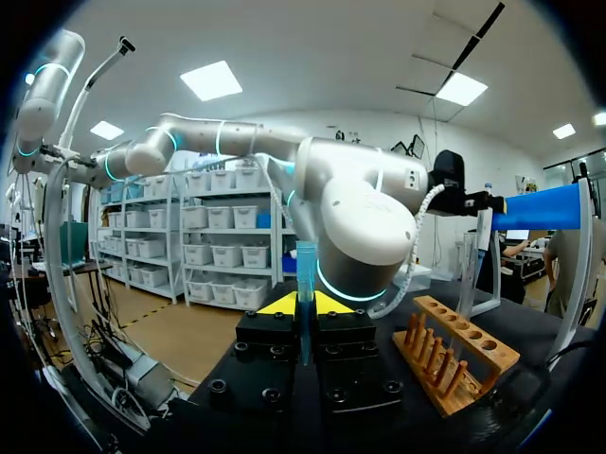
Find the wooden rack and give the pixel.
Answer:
(459, 355)

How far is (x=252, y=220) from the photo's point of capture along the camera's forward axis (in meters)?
2.025

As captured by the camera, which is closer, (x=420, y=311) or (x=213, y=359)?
(x=420, y=311)

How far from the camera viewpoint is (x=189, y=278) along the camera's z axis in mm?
2100

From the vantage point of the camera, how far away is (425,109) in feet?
7.124

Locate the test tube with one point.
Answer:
(305, 266)

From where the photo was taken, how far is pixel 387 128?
241.5 cm

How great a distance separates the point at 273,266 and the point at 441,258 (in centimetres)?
224.8

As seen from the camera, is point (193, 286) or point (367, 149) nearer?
point (367, 149)

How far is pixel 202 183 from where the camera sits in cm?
205.0

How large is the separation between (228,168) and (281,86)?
1309 millimetres

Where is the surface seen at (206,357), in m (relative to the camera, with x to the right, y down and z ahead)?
(-0.749, 1.022, 1.095)

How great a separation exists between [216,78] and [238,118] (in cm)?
96.7

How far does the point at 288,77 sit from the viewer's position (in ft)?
5.949

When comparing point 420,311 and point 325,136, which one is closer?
point 420,311

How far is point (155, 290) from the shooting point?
203.9 centimetres

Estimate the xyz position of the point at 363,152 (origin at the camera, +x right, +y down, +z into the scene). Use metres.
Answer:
(0.075, -0.092, 0.250)

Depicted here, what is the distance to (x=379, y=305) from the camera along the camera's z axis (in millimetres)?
418

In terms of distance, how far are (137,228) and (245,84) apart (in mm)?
2413
